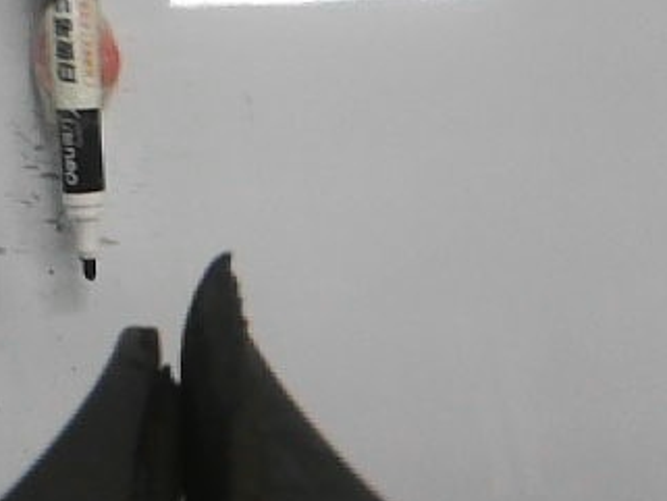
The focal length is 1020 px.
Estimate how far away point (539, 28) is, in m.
0.367
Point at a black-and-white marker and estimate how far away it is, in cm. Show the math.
Position in the image: (75, 59)
Edges: (37, 70), (119, 62)
Size in the image = √((119 − 37)² + (70 − 62)²) = 82 px
Real size ≈ 2.8 cm
Depth = focal length × real size / size in the image = 1020 × 2.8 / 82 = 34.8 cm
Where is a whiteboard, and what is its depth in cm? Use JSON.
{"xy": [559, 254], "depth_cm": 37.7}
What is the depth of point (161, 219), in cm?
36.4
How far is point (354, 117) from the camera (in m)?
0.365
